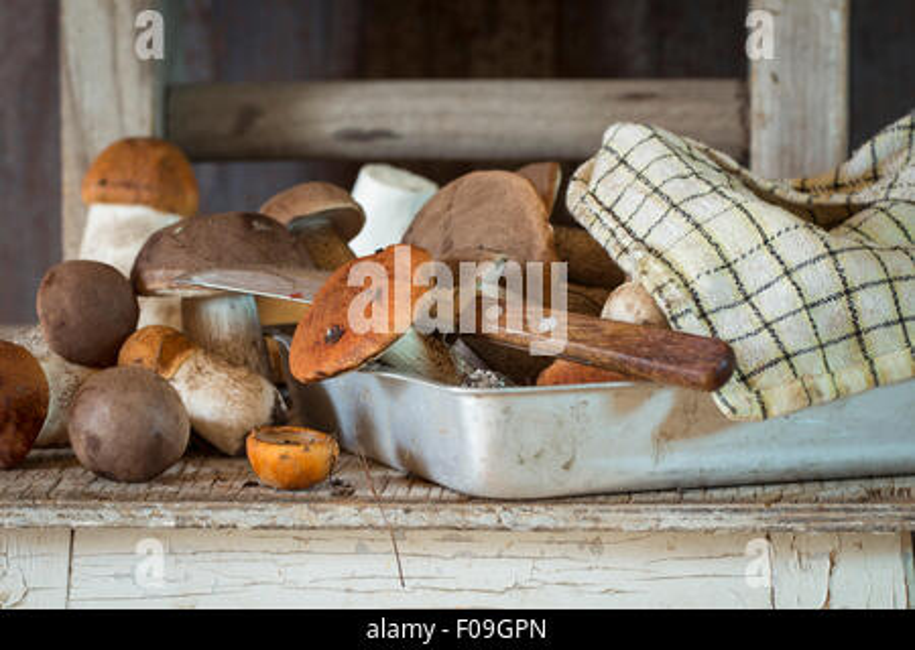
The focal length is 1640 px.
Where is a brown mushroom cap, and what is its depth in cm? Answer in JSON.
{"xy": [212, 250], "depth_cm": 86.0}
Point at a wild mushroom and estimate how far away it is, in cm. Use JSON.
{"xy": [137, 208], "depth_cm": 95.3}
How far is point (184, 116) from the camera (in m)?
1.156
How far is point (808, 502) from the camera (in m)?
0.758
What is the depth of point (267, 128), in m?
1.156
